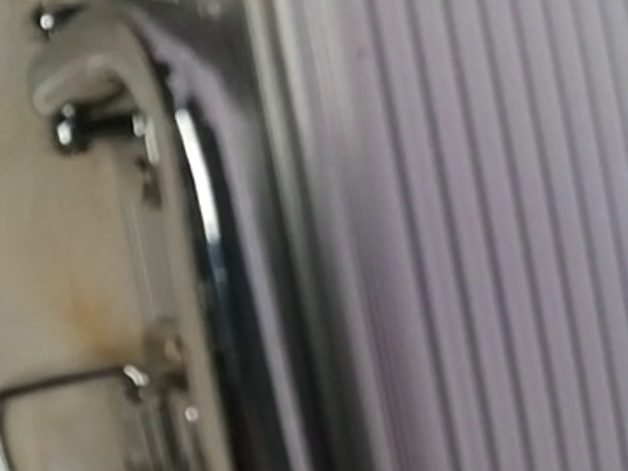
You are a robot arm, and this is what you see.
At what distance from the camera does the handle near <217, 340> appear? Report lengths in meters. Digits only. 0.086
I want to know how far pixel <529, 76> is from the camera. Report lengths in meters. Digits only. 0.097
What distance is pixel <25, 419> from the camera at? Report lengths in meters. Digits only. 0.128
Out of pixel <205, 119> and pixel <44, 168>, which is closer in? pixel <205, 119>
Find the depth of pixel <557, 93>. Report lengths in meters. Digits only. 0.098
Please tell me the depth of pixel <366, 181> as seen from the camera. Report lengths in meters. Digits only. 0.086
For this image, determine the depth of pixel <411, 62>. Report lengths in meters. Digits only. 0.090
